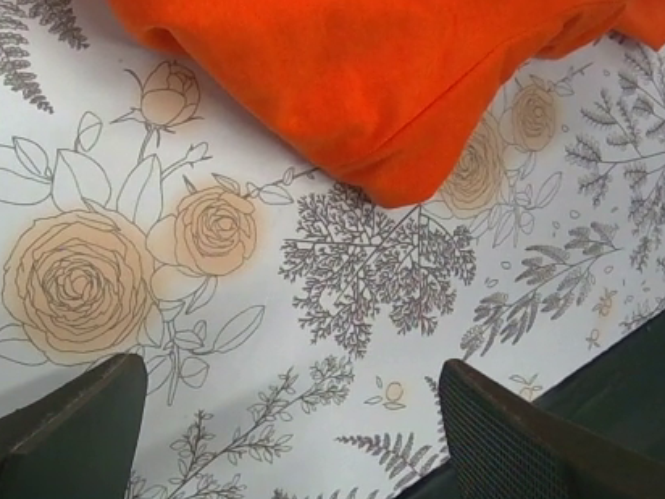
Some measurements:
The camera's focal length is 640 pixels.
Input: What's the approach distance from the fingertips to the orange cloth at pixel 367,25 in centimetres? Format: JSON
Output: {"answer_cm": 8.2}
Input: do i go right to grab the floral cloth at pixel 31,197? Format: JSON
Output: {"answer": false}
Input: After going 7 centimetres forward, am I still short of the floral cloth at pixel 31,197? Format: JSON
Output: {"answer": false}
